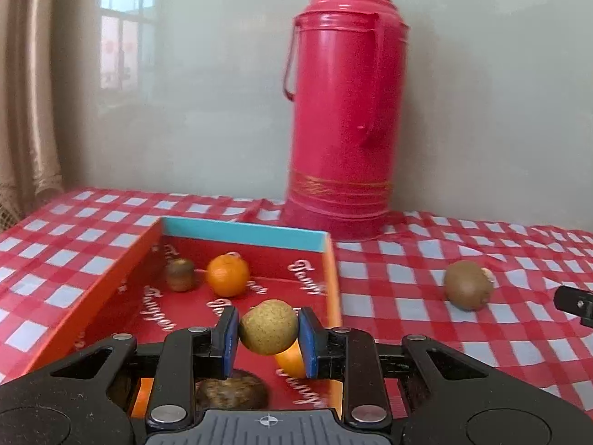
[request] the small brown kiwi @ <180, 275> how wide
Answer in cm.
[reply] 2.7
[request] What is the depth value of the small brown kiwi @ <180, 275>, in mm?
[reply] 301
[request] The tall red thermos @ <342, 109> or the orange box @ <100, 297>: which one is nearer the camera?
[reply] orange box
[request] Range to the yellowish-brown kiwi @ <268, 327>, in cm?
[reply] 12.7
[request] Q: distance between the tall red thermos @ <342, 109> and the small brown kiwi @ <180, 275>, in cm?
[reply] 24.9
